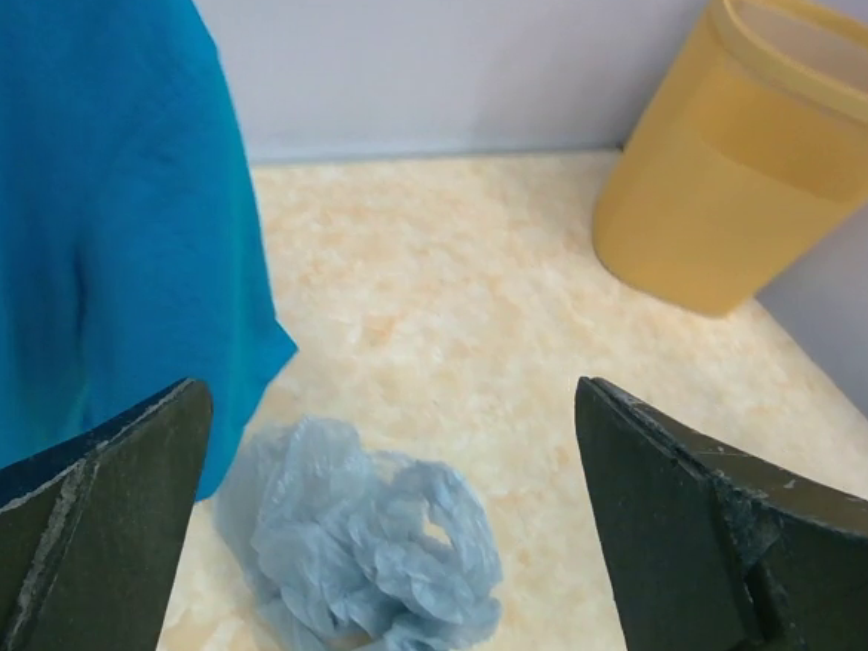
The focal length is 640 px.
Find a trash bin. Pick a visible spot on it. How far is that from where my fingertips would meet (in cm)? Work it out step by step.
Where the fingertips would meet: pixel (390, 393), depth ≈ 14.9 cm
Trash bin: pixel (797, 110), depth ≈ 57.9 cm
Forward = object depth − fingertip depth = 57.9 − 14.9 = 43.0 cm
Right of the fingertips ≈ 37.1 cm
Down from the fingertips ≈ -20.2 cm
Total distance = √(forward² + right² + down²) = √(43.0² + 37.1² + (-20.2)²) = 60.3 cm
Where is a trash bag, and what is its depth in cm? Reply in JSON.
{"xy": [334, 510], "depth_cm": 39.8}
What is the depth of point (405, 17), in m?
0.709
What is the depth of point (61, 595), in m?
0.084
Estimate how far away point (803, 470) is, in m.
0.663
